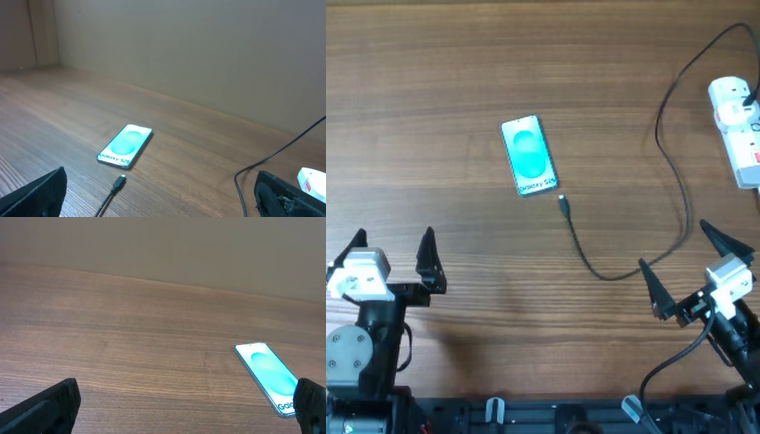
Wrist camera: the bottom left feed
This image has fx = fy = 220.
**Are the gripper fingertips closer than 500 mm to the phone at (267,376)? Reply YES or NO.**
YES

